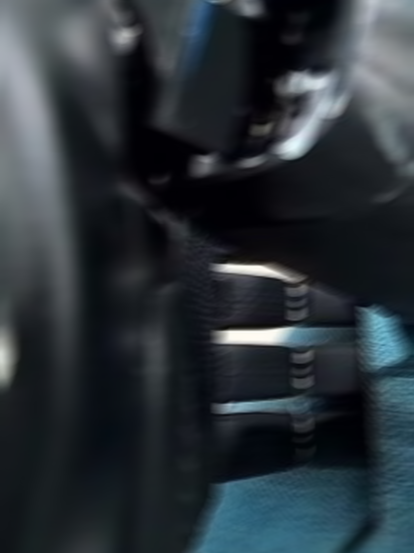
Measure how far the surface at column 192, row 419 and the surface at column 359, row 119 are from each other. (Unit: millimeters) 51 millimetres
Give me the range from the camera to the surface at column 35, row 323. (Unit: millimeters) 47 millimetres
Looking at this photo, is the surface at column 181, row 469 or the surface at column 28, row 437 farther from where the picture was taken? the surface at column 181, row 469
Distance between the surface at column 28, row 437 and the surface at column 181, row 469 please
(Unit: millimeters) 28 millimetres
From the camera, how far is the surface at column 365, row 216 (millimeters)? 61 millimetres
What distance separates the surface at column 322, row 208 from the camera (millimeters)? 61 millimetres
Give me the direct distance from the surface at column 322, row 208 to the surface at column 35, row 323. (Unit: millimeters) 38 millimetres
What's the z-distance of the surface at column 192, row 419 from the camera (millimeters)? 73 millimetres
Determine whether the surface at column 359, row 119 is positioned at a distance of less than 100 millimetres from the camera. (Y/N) Y
